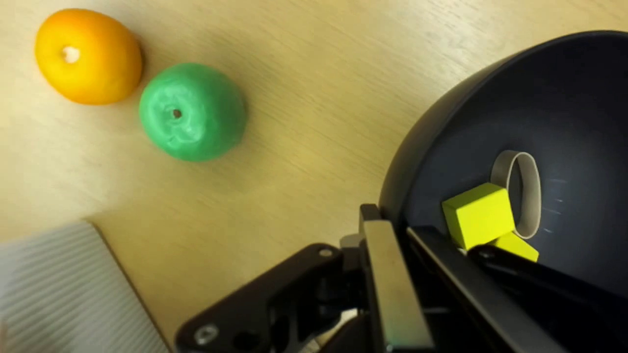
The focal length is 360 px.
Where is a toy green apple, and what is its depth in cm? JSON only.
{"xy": [193, 114], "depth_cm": 26.3}
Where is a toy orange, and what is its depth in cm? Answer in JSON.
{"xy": [88, 55], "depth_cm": 27.6}
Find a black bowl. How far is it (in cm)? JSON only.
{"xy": [539, 106], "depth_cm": 18.5}
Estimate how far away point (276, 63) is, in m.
0.321
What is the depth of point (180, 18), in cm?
32.0
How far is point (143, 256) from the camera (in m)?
0.369
